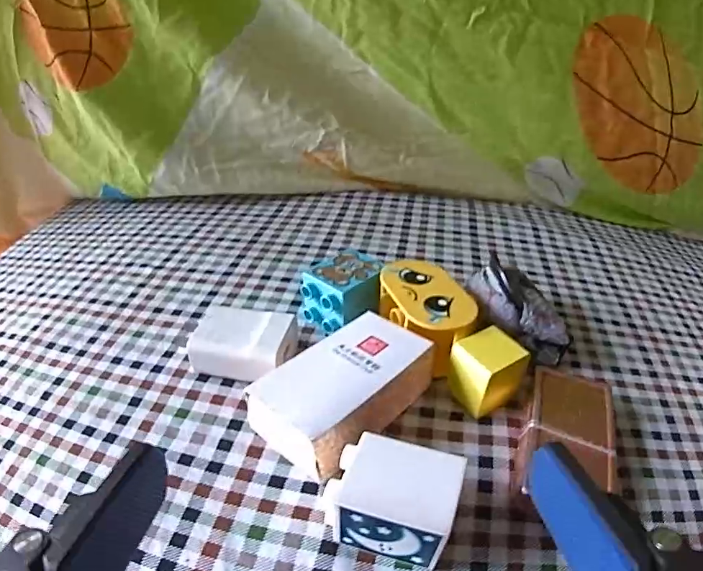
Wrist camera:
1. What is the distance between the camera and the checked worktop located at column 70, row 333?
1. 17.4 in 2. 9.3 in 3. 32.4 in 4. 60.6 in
2.
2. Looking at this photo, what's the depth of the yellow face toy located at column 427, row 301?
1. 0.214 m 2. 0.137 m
1.
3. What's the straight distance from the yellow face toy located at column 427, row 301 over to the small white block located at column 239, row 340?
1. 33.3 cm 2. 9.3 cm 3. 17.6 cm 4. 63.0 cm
2.
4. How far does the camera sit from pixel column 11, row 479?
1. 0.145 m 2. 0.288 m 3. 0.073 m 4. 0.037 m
1.
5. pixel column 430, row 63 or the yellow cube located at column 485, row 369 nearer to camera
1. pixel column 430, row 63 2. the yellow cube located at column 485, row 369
2.
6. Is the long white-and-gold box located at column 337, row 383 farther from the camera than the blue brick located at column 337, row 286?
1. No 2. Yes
1.
